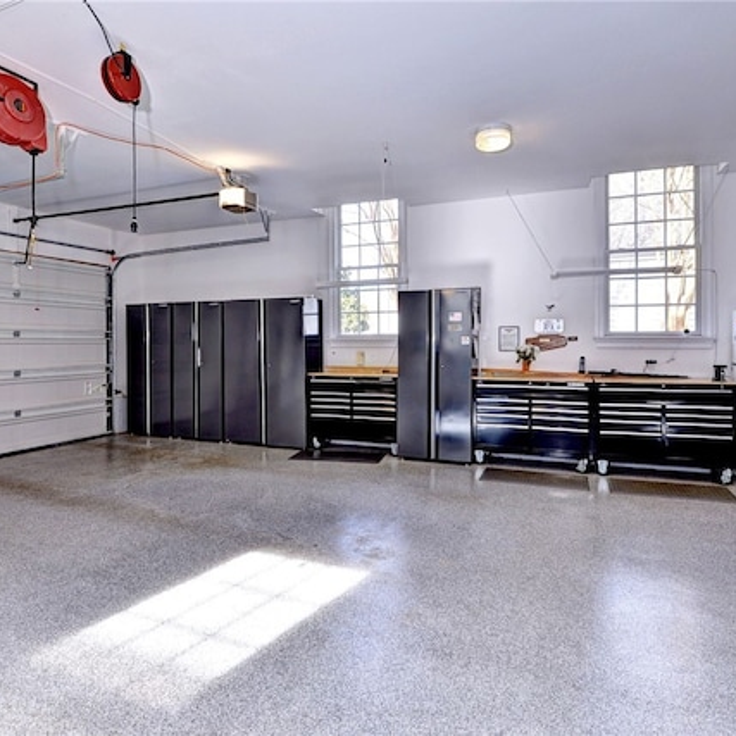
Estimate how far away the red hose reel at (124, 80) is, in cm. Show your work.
Edges: (109, 54), (135, 105)
True size ≈ 29.8 cm
Size in the image = sqrt((135 - 109)^2 + (105 - 54)^2) = 57 px
Focal length ≈ 520 px
Distance = focal length * true size / size in the image = 520 * 29.8 / 57 = 271.9 cm
